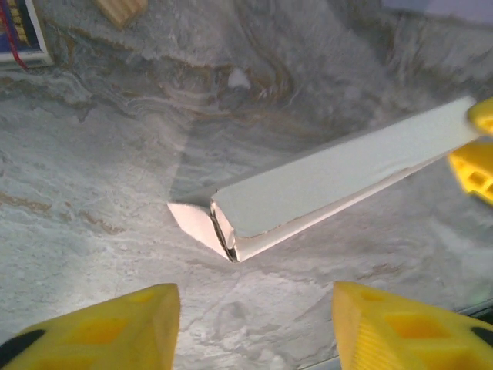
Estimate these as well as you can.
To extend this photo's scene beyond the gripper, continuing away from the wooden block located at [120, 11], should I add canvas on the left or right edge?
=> Right.
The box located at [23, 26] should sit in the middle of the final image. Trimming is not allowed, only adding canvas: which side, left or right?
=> Left.
